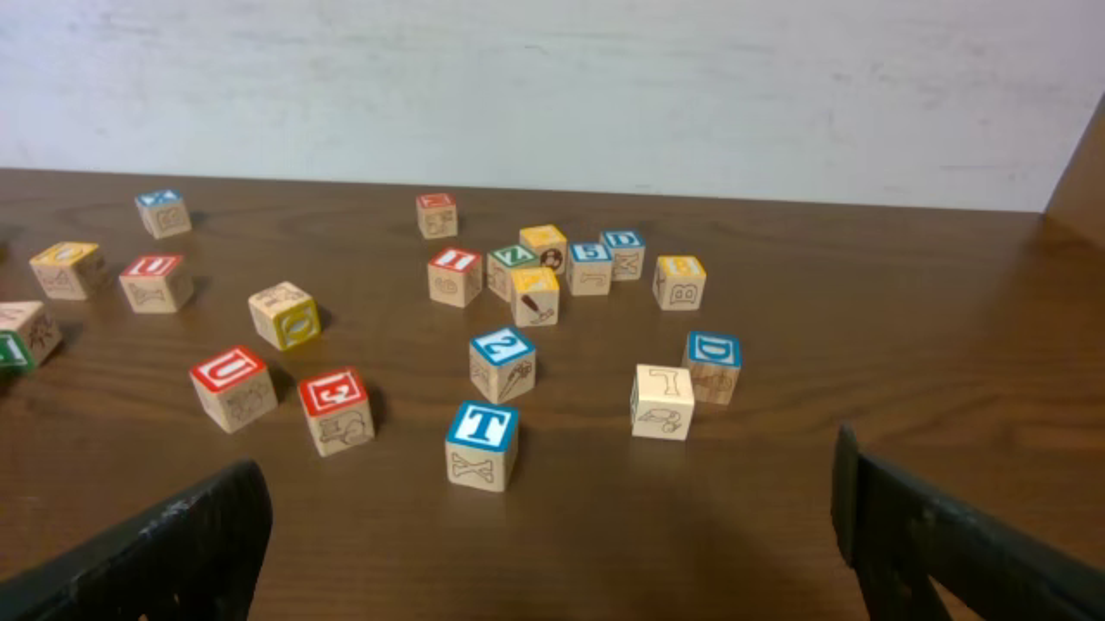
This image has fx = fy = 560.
[request] If the red-lettered block at (232, 380) got shoved away from the cube at (480, 442), would it move to the right from the camera's view?
1. no
2. yes
[reply] 1
[request] Which direction, left or right, in the image should the red-lettered block at (232, 380) be carried to place it onto the cube at (480, 442)?
1. right
2. left
[reply] 1
